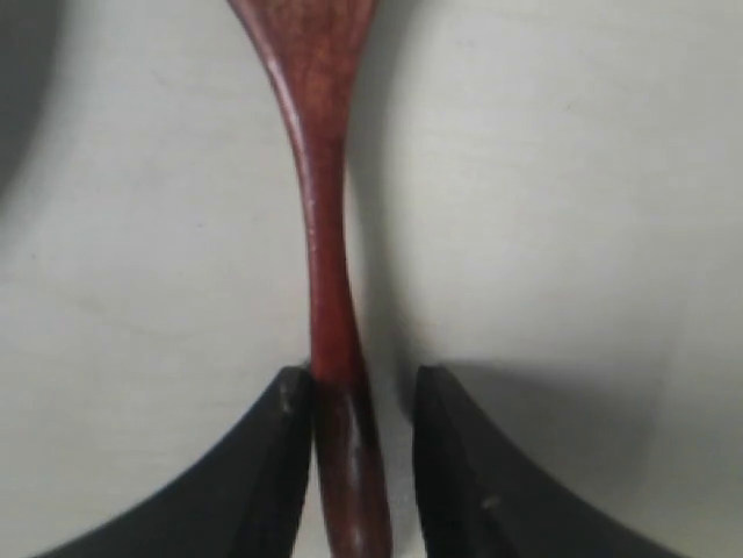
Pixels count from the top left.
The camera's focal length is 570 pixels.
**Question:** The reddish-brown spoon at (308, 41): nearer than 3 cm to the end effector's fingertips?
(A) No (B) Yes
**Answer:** (A) No

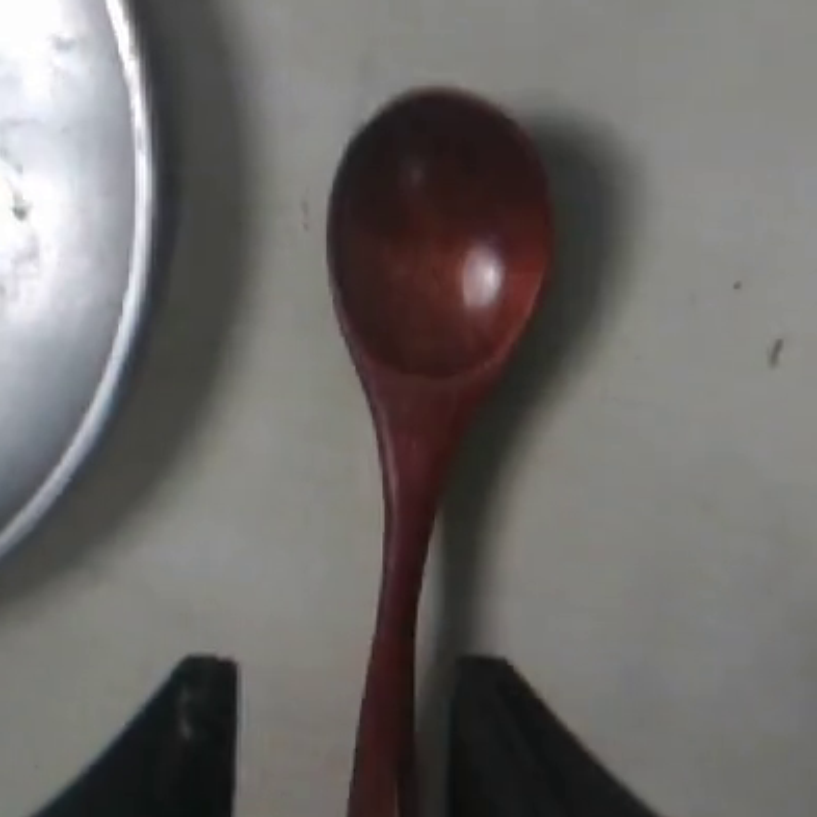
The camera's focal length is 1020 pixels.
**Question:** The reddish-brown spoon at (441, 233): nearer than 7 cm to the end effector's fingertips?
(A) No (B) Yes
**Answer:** (A) No

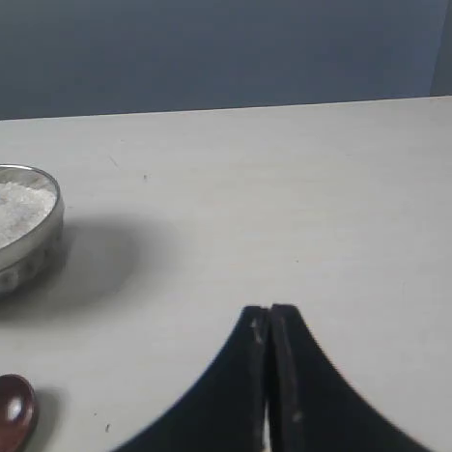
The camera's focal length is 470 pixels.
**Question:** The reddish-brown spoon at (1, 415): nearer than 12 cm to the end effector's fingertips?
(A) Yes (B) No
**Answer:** (B) No

